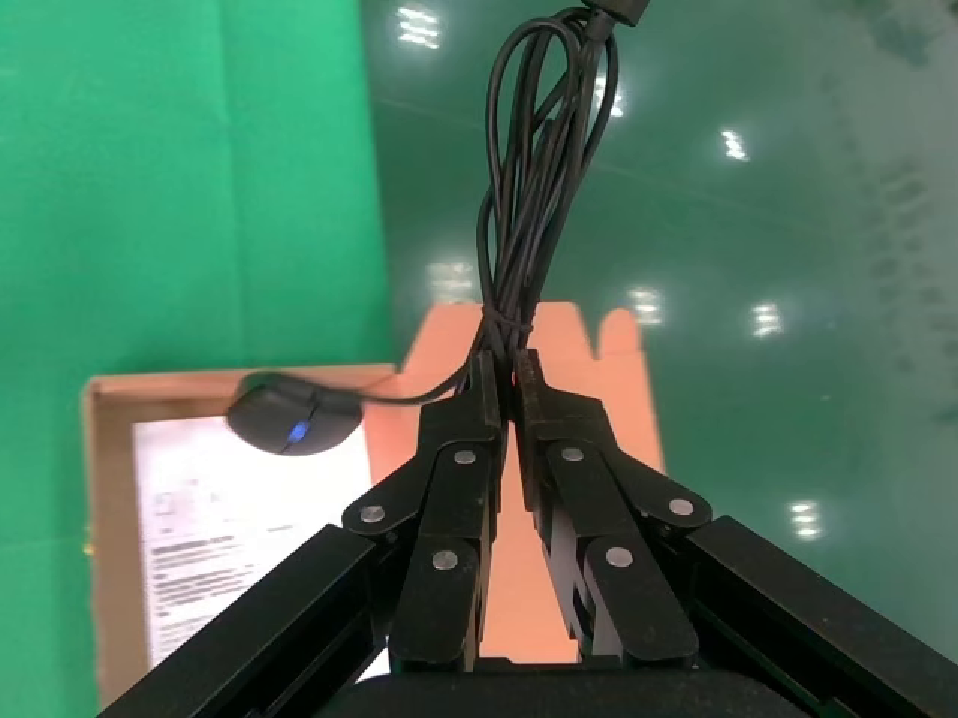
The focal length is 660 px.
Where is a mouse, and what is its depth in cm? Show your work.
Position in the image: (291, 418)
Edges: (283, 453), (304, 381)
Size in the image = sqrt((304 - 283)^2 + (453 - 381)^2) = 75 px
Real size: about 4.4 cm
Depth = focal length * real size / size in the image = 660 * 4.4 / 75 = 38.7 cm
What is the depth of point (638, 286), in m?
0.59
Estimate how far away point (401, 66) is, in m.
0.55
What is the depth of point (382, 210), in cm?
50.3
